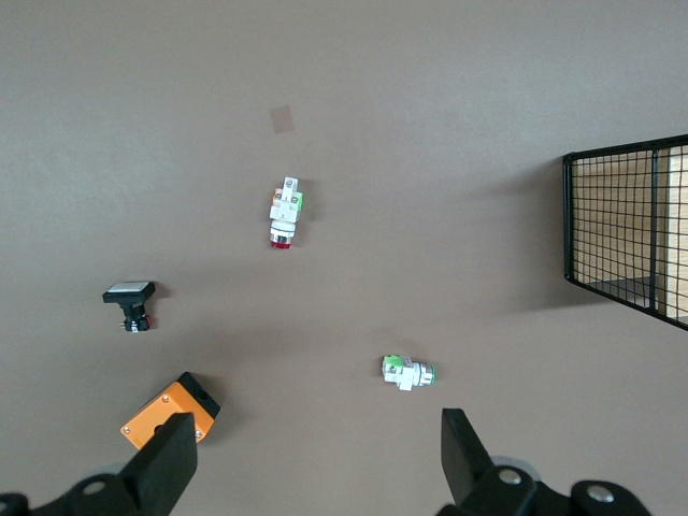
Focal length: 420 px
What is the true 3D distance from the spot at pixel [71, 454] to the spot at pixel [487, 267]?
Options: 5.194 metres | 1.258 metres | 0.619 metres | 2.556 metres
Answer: 0.619 metres
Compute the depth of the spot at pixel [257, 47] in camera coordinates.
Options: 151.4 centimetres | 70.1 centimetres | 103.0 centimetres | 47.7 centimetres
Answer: 47.7 centimetres
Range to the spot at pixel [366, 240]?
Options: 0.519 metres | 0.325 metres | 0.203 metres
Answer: 0.519 metres
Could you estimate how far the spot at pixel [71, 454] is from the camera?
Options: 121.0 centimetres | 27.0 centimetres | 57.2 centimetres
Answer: 57.2 centimetres
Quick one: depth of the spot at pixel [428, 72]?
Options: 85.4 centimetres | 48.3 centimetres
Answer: 48.3 centimetres
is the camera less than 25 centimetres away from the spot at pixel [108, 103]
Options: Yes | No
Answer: No
